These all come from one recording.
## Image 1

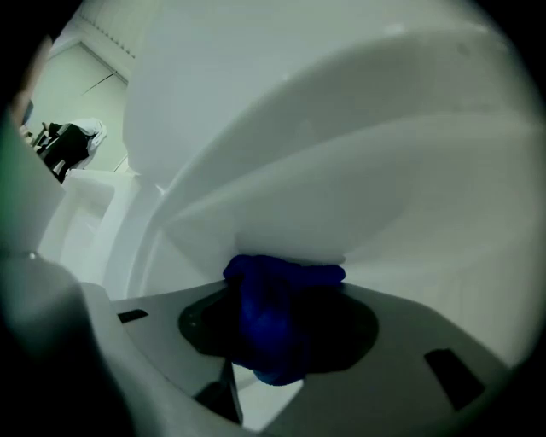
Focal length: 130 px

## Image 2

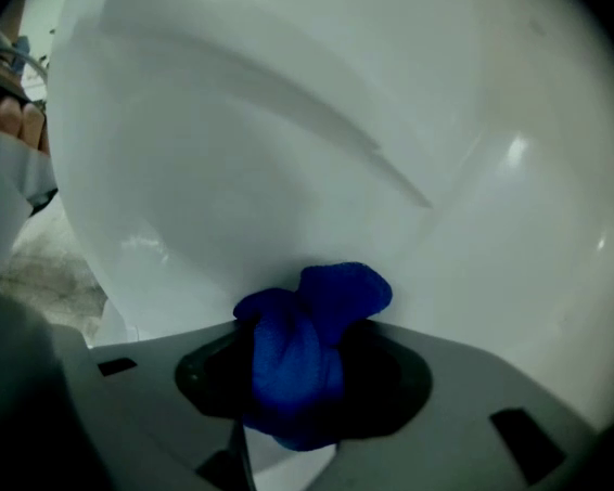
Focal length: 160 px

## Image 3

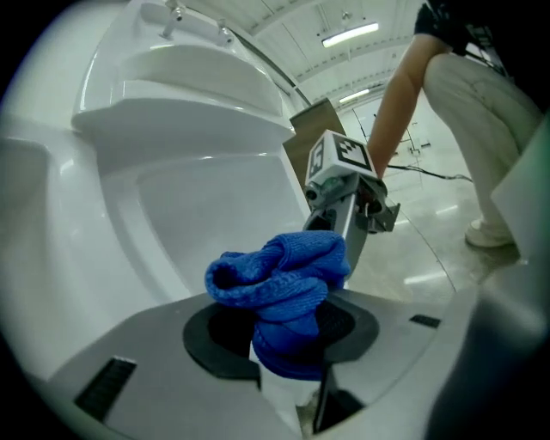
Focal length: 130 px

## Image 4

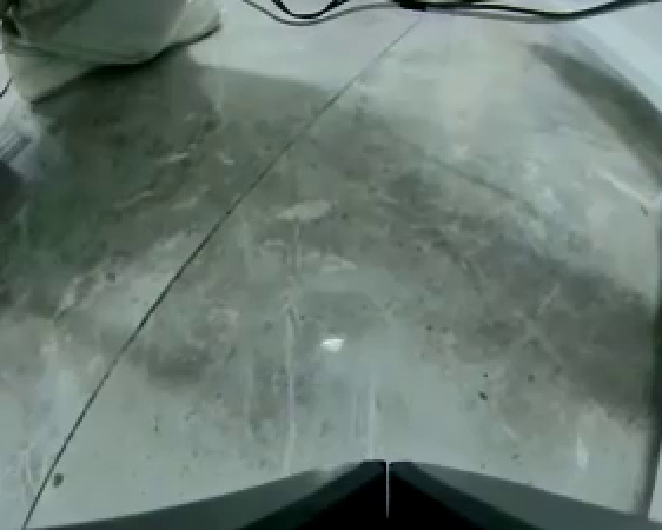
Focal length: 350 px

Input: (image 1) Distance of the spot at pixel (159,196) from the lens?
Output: approx. 7.5 cm
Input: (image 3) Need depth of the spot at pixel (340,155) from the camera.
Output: approx. 12.7 cm
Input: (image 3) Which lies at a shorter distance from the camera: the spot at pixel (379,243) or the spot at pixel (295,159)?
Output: the spot at pixel (379,243)
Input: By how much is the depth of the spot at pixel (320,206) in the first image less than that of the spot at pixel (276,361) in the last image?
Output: 7.6 cm
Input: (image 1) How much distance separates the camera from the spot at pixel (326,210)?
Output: approx. 9.0 cm
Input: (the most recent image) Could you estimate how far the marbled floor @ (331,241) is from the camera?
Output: approx. 20.3 cm
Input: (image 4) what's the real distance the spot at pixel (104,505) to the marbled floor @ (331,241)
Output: approx. 17.6 cm
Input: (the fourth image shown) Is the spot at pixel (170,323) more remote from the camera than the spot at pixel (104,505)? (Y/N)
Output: Y
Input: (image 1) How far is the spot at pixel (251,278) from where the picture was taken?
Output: approx. 8.6 cm
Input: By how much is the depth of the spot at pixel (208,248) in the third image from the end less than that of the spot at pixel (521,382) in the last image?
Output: 6.7 cm
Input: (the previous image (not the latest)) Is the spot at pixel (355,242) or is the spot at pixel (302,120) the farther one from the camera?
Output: the spot at pixel (302,120)
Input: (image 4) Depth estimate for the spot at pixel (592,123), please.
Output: approx. 26.2 cm
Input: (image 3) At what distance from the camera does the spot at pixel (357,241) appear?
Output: approx. 11.5 cm
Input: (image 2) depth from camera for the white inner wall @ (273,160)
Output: approx. 7.8 cm
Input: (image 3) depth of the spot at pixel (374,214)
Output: approx. 14.2 cm
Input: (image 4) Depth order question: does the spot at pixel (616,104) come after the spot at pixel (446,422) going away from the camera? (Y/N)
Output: Y
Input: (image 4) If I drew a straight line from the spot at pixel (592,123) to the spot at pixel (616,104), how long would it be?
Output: approx. 6.6 cm
